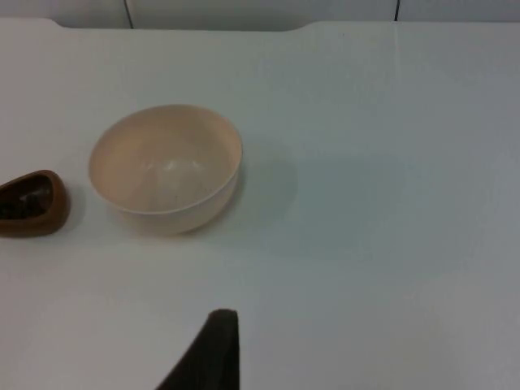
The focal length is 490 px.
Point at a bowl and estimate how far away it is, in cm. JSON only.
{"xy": [166, 170], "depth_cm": 54.4}
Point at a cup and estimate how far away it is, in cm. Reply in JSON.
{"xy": [32, 203], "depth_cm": 51.5}
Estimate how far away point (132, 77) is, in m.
0.666
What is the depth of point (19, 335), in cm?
42.8
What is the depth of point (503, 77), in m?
0.616
